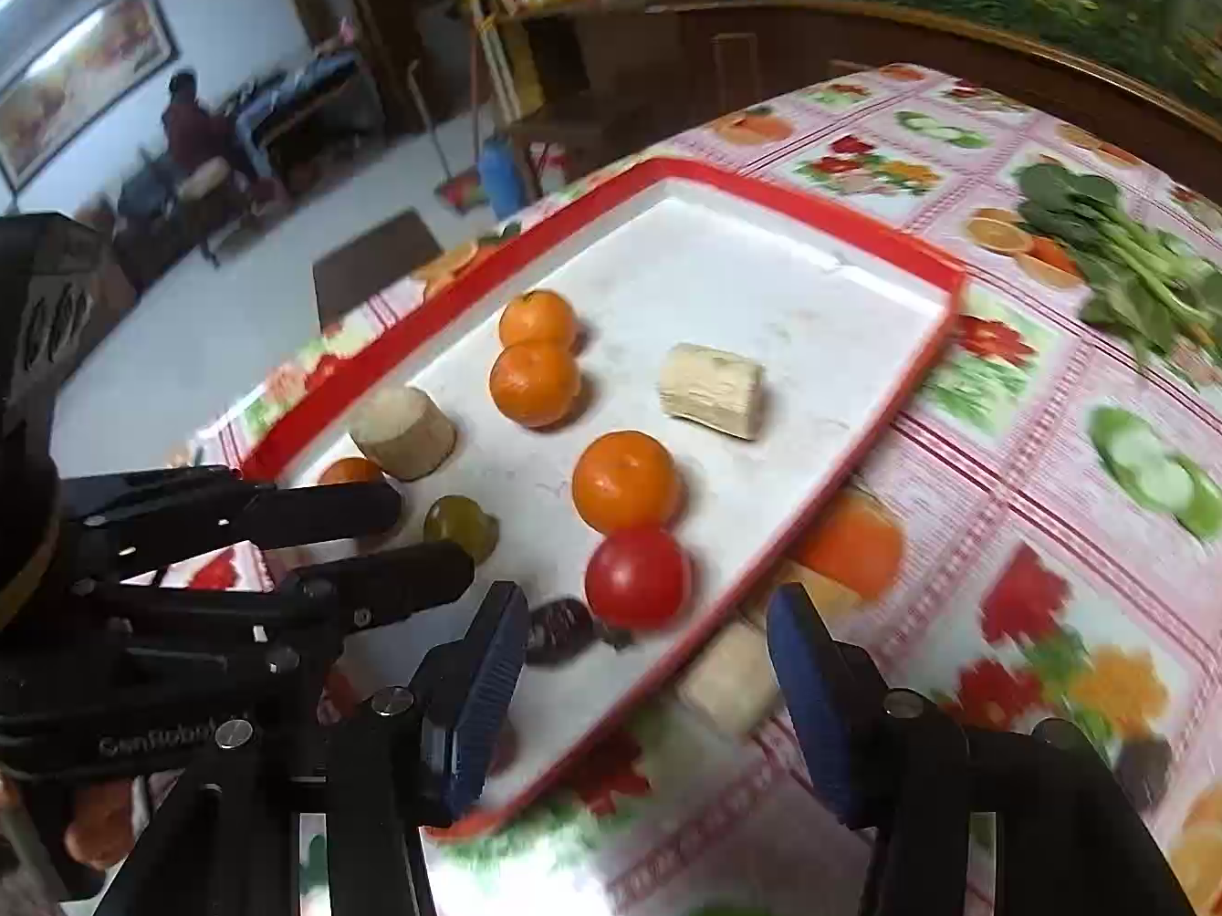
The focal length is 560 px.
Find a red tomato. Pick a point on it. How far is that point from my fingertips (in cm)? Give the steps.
Where the fingertips would meet: at (645, 604), depth ≈ 12.9 cm
Red tomato: at (637, 576), depth ≈ 15.9 cm
Forward = object depth - fingertip depth = 15.9 - 12.9 = 3.0 cm
Right of the fingertips ≈ -0.2 cm
Down from the fingertips ≈ 0.0 cm
Distance = sqrt(forward^2 + right^2 + down^2) = sqrt(3.0^2 + (-0.2)^2 + 0.0^2) = 3.0 cm
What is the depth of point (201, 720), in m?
0.066
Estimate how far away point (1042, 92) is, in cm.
71.5
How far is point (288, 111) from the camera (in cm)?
236.9
